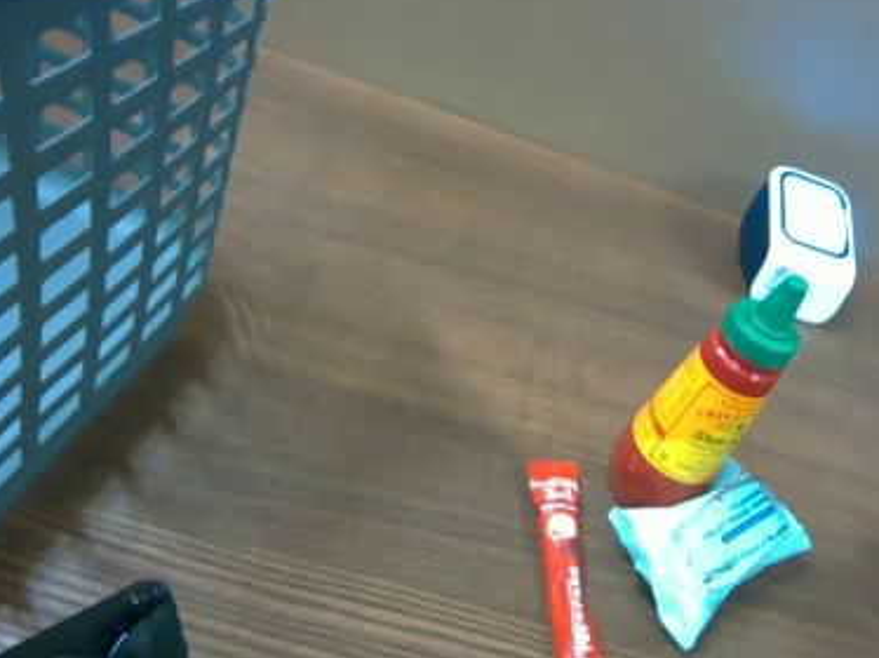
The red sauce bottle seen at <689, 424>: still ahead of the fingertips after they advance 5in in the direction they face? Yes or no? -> Yes.
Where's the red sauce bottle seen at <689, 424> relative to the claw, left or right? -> Right.
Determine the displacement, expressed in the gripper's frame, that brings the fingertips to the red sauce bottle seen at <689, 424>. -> 3.0in to the right, 6.0in down, 11.8in forward.
